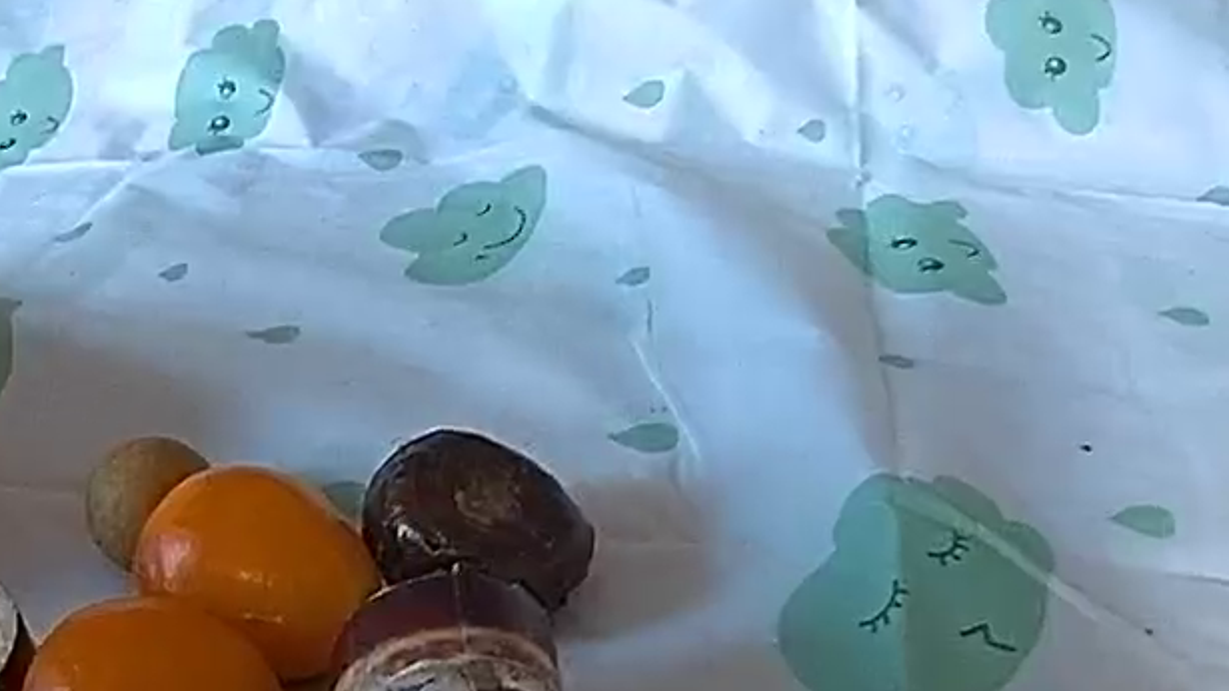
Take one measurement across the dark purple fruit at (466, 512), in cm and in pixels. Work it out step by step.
Actual size ≈ 3.9 cm
Edges: (364, 496), (595, 534)
Size in the image = √((595 - 364)² + (534 - 496)²) = 234 px
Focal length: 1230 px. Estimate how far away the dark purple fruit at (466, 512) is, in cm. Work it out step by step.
Distance from the camera = focal length × actual size / size in the image = 1230 × 3.9 / 234 = 20.5 cm
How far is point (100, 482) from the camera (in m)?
0.218
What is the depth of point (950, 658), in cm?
18.8
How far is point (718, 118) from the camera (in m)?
0.376
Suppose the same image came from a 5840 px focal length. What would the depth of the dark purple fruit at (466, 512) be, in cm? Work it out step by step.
Distance from the camera = focal length × actual size / size in the image = 5840 × 3.9 / 234 = 97.3 cm
